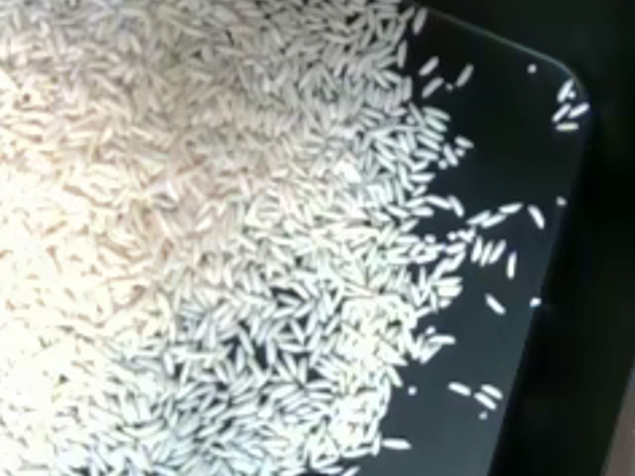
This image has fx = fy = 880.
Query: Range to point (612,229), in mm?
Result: 218mm
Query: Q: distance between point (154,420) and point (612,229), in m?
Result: 0.119m
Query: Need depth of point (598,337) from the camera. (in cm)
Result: 20.8cm
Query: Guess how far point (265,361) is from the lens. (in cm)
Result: 21.9cm
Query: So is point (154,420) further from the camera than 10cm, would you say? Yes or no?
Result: Yes
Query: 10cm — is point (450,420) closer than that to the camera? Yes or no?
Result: No
